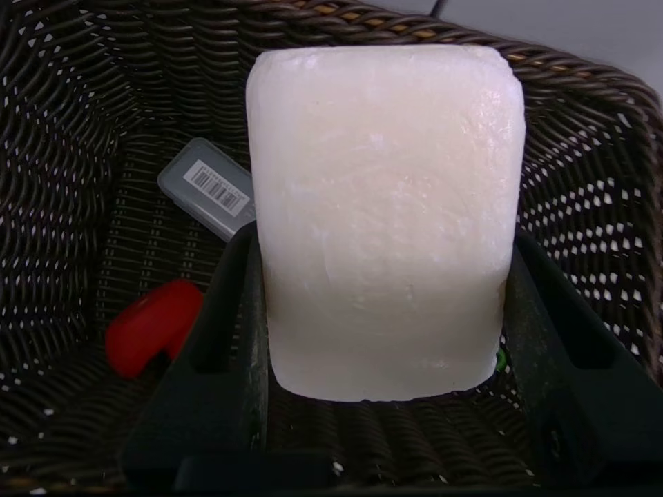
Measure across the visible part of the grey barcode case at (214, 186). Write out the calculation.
Actual span ~ 3.9 cm
Edges: (190, 216), (235, 162)
Span in the image = sqrt((235 - 190)**2 + (216 - 162)**2) = 70 px
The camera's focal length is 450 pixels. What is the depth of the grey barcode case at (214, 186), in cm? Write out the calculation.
Depth = focal length * actual span / span in the image = 450 * 3.9 / 70 = 25.1 cm
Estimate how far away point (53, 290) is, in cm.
21.7
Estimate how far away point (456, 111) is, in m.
0.09
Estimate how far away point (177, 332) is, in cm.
22.0
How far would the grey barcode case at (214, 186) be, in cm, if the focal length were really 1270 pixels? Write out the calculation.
Depth = focal length * actual span / span in the image = 1270 * 3.9 / 70 = 70.8 cm
